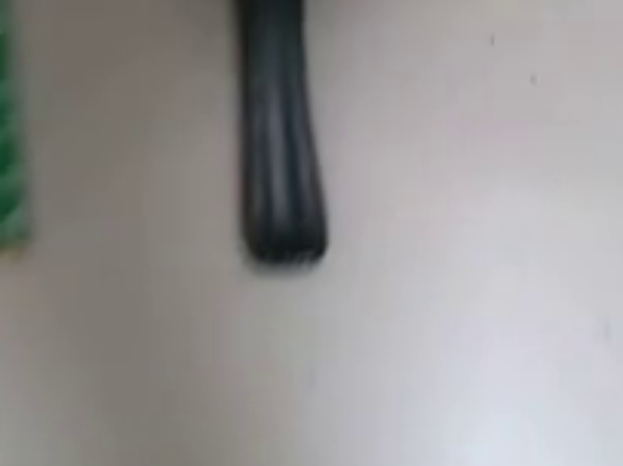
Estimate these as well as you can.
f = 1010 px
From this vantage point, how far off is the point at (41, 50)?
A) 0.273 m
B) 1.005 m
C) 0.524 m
A
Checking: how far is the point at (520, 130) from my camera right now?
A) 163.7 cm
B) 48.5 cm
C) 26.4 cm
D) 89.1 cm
C
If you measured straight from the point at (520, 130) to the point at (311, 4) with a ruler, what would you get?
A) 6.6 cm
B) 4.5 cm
A
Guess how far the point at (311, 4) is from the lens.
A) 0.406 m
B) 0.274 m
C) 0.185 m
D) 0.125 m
B
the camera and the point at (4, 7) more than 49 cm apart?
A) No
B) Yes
A
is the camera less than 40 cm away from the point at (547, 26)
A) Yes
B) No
A
